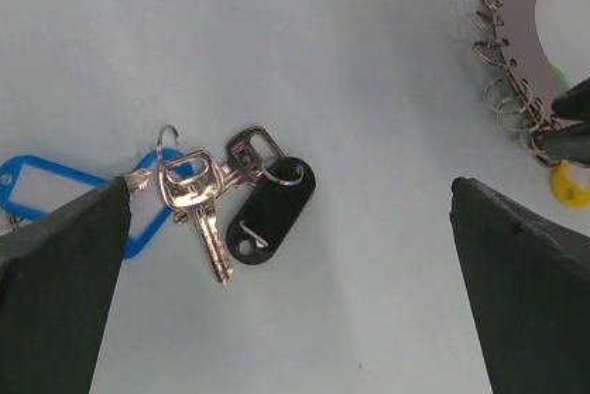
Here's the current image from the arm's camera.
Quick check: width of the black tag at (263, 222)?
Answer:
Somewhere near 2.1 cm.
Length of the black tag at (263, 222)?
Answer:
It comes to about 4.9 cm.
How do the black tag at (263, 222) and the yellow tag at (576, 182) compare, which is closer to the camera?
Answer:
The black tag sits closer.
